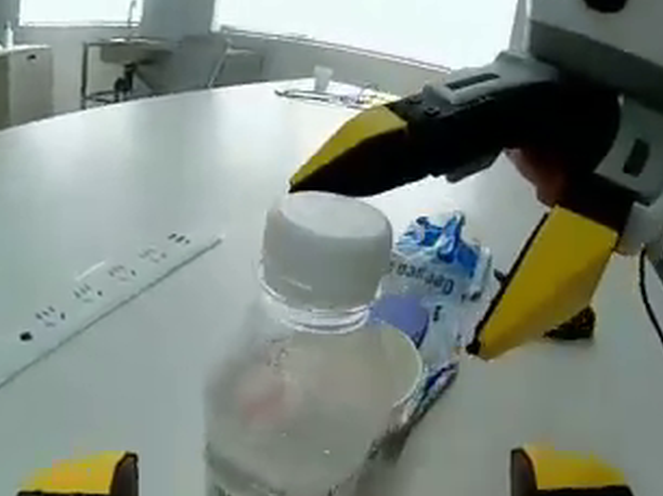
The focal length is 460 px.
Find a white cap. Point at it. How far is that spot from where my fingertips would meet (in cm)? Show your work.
Where the fingertips would meet: at (316, 430), depth ≈ 12.4 cm
White cap: at (323, 239), depth ≈ 9.9 cm
Forward = object depth − fingertip depth = 9.9 − 12.4 = -2.5 cm
Right of the fingertips ≈ 0.2 cm
Down from the fingertips ≈ -5.4 cm
Straight-line distance = √(forward² + right² + down²) = √((-2.5)² + 0.2² + (-5.4)²) = 6.0 cm
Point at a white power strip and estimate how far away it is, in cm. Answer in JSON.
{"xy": [107, 286], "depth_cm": 35.5}
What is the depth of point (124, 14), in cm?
284.1
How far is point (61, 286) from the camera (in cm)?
34.1
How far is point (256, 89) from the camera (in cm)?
142.1
